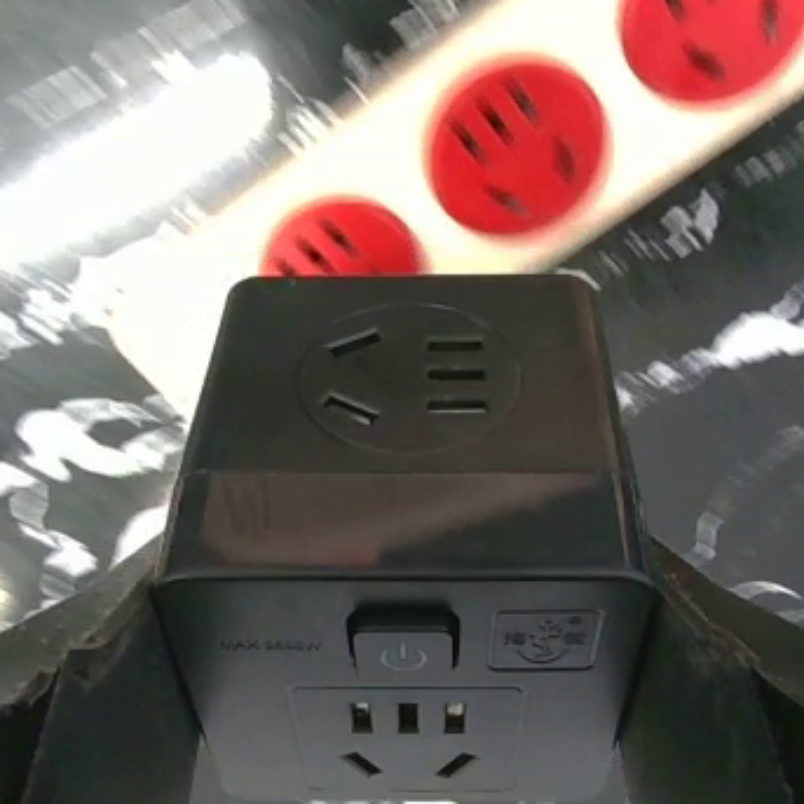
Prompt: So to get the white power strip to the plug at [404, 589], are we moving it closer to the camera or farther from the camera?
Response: closer

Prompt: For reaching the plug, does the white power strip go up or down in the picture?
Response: down

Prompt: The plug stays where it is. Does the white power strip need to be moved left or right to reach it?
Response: left

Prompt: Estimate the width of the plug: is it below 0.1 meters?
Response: yep

